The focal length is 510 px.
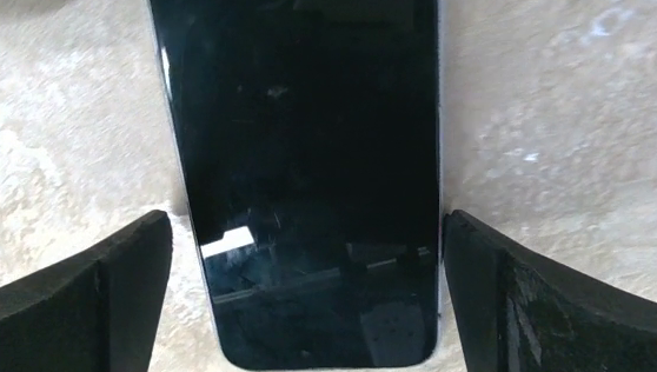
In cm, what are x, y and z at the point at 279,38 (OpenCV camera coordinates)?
(-1.2, -3.7, 12.7)

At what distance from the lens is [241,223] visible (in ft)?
0.495

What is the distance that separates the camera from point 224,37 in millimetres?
127

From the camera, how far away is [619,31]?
0.129m

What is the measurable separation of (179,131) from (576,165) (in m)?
0.112

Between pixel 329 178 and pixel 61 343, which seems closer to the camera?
pixel 61 343

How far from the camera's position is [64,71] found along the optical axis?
138 mm

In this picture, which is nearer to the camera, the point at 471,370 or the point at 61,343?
the point at 61,343

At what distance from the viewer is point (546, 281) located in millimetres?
92

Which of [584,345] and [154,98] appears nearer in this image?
[584,345]

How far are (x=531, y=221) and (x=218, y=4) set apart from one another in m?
0.108

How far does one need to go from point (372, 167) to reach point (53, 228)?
0.104m

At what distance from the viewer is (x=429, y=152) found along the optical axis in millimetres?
140

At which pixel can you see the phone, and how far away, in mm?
(304,112), 135 mm

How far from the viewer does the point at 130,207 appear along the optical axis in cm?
15.7

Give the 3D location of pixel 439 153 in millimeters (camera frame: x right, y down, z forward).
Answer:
(31, -9, 143)

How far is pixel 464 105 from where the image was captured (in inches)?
5.47

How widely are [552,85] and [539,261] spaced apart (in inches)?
2.15
